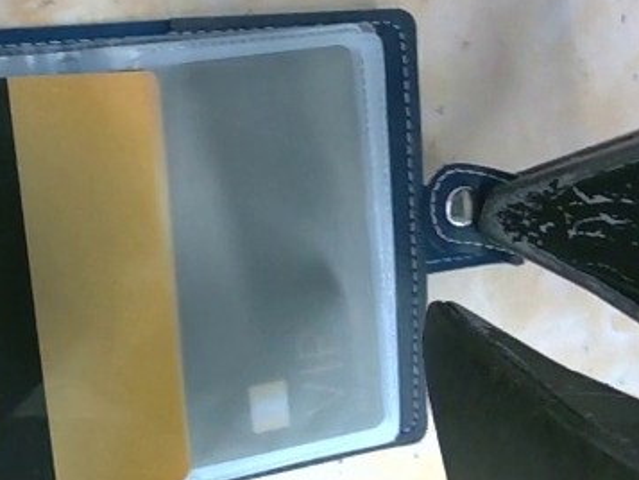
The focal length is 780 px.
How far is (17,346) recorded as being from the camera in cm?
11.8

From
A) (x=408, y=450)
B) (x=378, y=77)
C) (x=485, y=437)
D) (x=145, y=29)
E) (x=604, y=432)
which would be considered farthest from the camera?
(x=408, y=450)

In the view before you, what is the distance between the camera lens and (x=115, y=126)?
13.0cm

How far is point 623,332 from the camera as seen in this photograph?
0.258 m

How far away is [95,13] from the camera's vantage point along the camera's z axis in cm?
15.4

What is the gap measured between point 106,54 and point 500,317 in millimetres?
135

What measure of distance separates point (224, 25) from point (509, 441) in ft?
0.345

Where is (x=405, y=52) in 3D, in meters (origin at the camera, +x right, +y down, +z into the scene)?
(0.020, -0.045, 0.191)

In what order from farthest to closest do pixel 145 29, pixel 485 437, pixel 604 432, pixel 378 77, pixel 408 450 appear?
pixel 408 450 > pixel 378 77 > pixel 145 29 > pixel 485 437 > pixel 604 432

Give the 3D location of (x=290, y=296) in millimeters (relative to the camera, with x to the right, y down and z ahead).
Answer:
(-7, 13, 183)

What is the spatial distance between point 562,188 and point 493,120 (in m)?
0.042

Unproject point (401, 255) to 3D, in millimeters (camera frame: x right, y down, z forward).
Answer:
(20, 4, 196)

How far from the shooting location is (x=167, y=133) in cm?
16.1

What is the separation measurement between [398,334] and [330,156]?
0.049 meters

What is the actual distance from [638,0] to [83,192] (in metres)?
0.182

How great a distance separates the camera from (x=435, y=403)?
145mm

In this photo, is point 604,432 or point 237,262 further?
point 237,262

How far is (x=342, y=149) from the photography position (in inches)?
7.20

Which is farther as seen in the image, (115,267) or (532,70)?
(532,70)

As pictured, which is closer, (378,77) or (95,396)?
(95,396)

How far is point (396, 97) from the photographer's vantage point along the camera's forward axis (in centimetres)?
19.0

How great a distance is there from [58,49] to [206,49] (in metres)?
0.032

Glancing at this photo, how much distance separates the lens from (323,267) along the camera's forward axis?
0.185 metres
